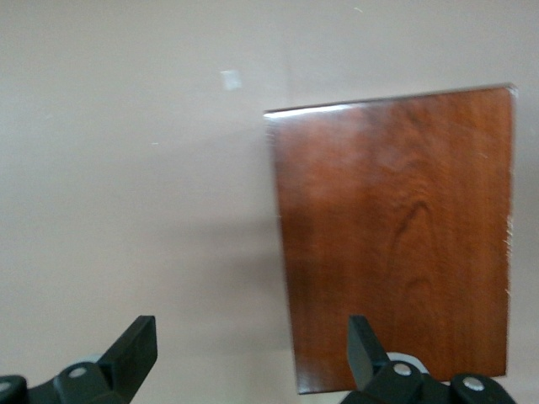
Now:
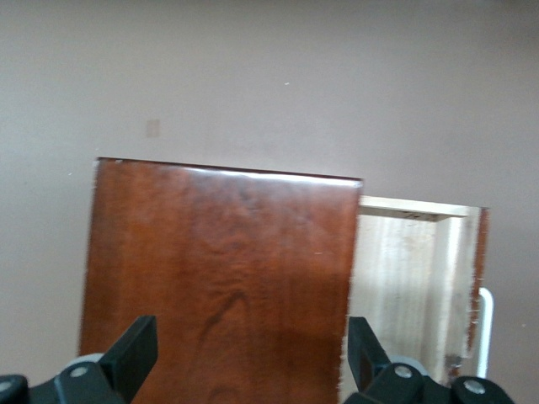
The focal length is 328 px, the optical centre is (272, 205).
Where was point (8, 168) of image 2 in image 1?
[90, 151]
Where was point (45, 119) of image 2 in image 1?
[114, 92]
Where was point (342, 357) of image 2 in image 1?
[510, 234]
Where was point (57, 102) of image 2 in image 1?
[123, 72]
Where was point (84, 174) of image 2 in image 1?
[172, 141]
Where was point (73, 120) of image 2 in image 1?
[146, 88]
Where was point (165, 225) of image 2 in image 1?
[346, 159]
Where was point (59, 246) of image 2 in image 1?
[164, 214]
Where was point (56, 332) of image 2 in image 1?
[183, 291]
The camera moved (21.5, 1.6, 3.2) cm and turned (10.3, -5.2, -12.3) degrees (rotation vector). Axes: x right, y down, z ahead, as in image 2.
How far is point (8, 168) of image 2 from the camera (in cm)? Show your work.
Same point in image 1: (90, 151)
Lens distortion: small
With the camera's turn undone = (90, 151) rotated by (-10.3, 5.2, 12.3) degrees = (139, 179)
Disparity in x = 139 - 8 = 131 px
Pixels from centre = 139 - 272 = -133 px
Depth = (focal length * move right - pixels from centre * move ahead) / disparity = (328 * 21.5 - (-133) * 3.2) / 131 = (7052 - (-425.6)) / 131 = 7477.6 / 131 = 57.1 cm
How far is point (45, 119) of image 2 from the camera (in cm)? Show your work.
Same point in image 1: (114, 92)
Lens distortion: small
With the camera's turn undone = (114, 92) rotated by (-10.3, 5.2, 12.3) degrees = (175, 132)
Disparity in x = 175 - 45 = 130 px
Pixels from centre = 175 - 272 = -97 px
Depth = (focal length * move right - pixels from centre * move ahead) / disparity = (328 * 21.5 - (-97) * 3.2) / 130 = (7052 - (-310.4)) / 130 = 7362.4 / 130 = 56.6 cm
